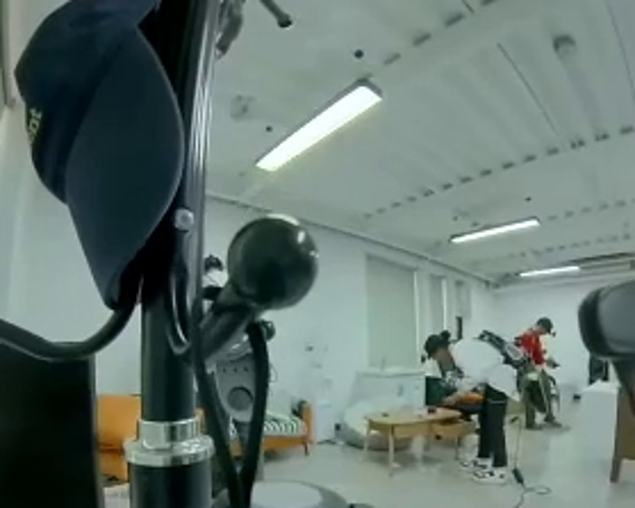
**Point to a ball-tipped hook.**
<274, 260>

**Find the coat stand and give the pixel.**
<167, 395>

